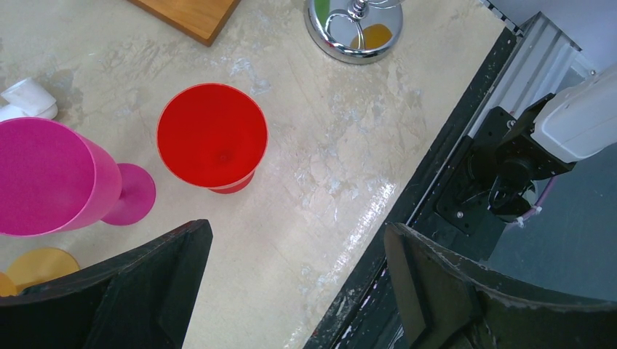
[request] which way from the jaws is the pink cup at (67, 189) in the image, right or left?
[reply] Left.
[request] hey, in this photo is the pink cup at (67, 189) on the left or right side of the red cup at (212, 129)?
[reply] Left.
[request] is the pink cup at (67, 189) down or up from the red cup at (212, 129) in the frame
[reply] Down.
